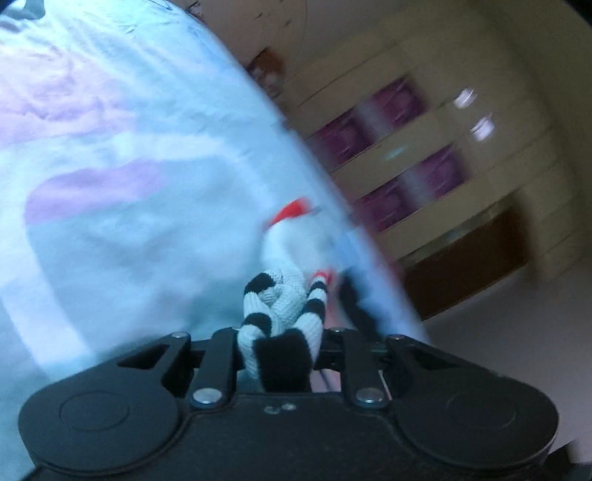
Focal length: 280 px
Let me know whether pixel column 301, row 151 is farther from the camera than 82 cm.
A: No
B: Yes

A

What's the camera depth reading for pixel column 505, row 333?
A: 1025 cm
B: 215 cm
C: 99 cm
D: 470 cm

B

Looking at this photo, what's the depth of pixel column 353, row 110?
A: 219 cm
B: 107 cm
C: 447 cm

A

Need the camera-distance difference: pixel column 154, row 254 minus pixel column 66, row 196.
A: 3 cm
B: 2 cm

A

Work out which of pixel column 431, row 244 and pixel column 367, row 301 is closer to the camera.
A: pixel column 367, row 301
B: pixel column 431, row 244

A

